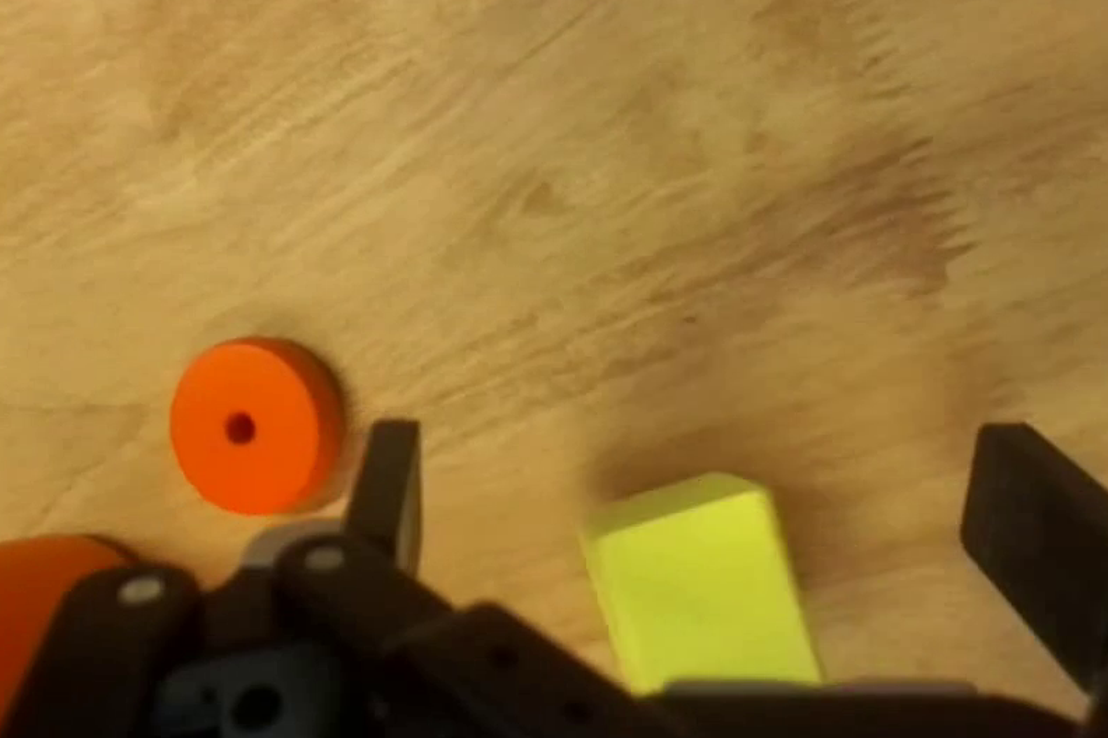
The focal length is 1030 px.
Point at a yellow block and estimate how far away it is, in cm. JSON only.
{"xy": [705, 601], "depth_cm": 16.1}
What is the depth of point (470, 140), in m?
0.20
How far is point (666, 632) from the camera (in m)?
0.16
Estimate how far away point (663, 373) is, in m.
0.19
